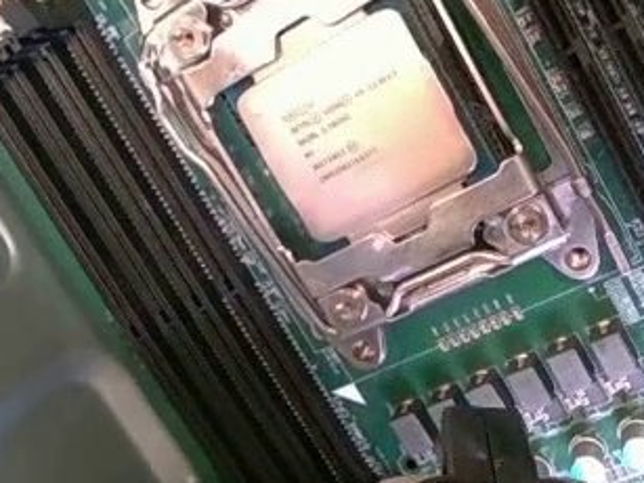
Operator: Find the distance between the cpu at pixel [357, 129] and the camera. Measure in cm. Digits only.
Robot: 17.6
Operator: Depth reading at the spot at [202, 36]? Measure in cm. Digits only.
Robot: 18.1
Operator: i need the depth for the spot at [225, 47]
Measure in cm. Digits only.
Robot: 18.1
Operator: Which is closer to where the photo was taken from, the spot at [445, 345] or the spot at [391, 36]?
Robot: spot at [391, 36]
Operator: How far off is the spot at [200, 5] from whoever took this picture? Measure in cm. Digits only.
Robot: 18.1
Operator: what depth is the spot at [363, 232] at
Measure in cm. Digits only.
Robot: 18.4
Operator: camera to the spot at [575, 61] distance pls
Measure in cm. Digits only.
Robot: 16.0
